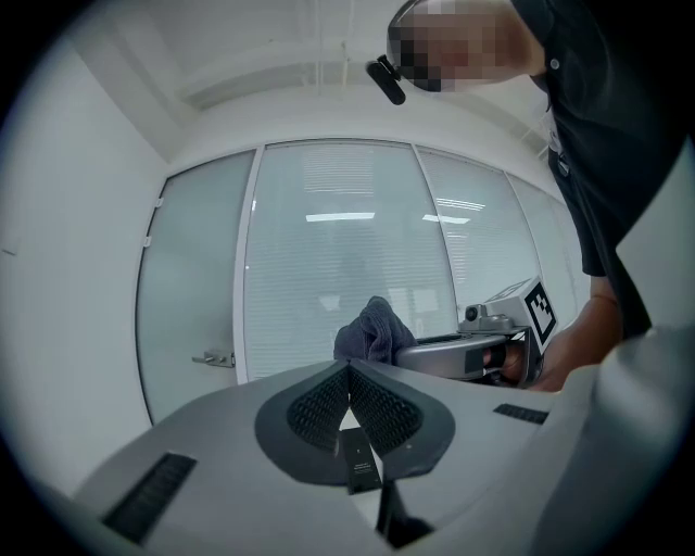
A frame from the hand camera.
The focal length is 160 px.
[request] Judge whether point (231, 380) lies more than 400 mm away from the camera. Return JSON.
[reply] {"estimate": true}
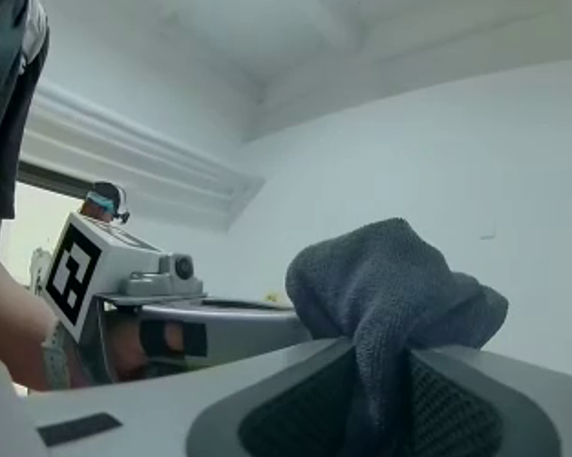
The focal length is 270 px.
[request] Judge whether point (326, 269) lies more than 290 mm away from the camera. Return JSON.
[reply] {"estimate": false}
